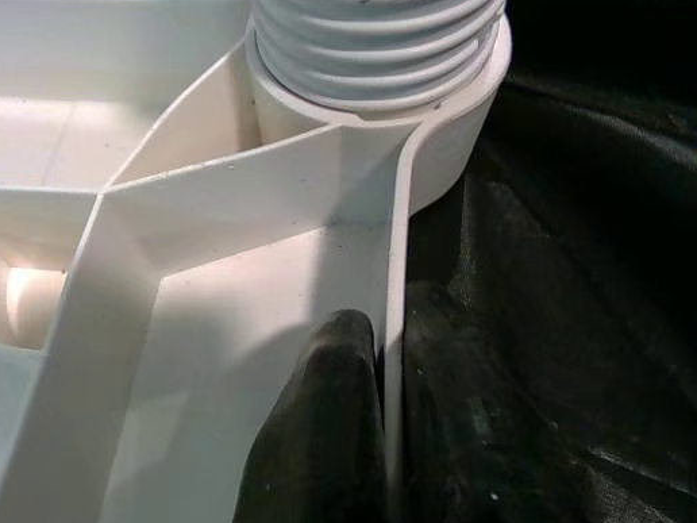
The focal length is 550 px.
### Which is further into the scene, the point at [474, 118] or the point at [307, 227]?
point at [307, 227]

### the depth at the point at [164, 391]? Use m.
0.119

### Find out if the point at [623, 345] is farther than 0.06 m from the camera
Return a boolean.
True

